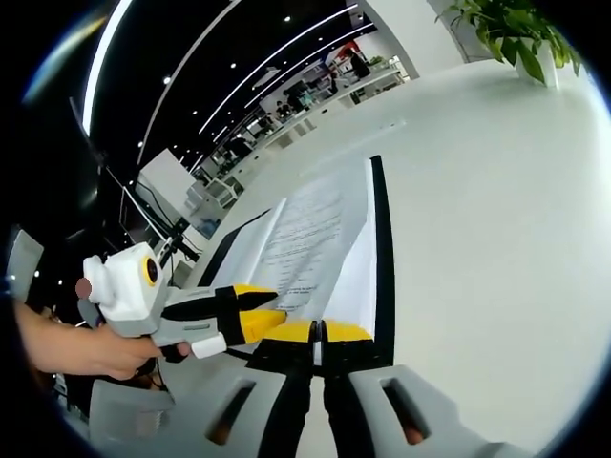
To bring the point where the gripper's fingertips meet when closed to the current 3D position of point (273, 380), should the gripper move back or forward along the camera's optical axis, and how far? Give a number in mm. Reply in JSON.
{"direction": "back", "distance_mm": 72}

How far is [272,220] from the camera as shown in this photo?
1.213 ft

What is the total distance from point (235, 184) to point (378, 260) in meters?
3.369

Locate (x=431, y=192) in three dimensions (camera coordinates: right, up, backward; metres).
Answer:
(0.125, 0.044, -0.186)

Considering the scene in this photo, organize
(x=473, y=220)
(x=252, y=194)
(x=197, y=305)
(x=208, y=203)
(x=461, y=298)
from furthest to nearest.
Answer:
(x=208, y=203)
(x=252, y=194)
(x=197, y=305)
(x=473, y=220)
(x=461, y=298)

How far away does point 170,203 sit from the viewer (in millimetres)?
3498

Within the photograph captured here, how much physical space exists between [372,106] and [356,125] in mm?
185

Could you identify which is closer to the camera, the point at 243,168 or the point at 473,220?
the point at 473,220

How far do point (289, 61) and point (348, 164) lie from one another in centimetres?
667.2

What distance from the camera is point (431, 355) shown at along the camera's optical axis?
9.3 cm

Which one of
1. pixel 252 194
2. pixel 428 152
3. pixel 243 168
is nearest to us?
pixel 428 152

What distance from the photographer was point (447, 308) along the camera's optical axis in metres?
0.107

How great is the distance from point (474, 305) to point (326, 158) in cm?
44.6

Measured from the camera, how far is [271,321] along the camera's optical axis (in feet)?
0.567

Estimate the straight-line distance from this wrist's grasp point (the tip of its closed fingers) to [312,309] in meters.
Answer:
0.048

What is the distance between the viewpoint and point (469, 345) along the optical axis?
0.080m

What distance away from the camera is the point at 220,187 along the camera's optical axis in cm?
306.5

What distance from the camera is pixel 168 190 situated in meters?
3.508

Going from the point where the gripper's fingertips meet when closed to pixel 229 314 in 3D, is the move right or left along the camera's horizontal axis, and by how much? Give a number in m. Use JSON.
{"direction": "left", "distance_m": 0.083}

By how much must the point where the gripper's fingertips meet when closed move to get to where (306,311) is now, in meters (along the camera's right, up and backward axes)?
(-0.010, -0.011, -0.052)

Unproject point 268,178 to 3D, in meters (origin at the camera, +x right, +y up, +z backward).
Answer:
(-0.171, 0.208, -0.733)

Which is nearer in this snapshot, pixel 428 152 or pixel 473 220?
pixel 473 220

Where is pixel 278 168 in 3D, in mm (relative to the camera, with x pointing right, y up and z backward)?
(-141, 259, -763)

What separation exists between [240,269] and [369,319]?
259mm

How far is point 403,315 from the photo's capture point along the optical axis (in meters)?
0.126

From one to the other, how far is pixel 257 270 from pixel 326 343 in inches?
8.69

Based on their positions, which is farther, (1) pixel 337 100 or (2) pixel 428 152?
(1) pixel 337 100
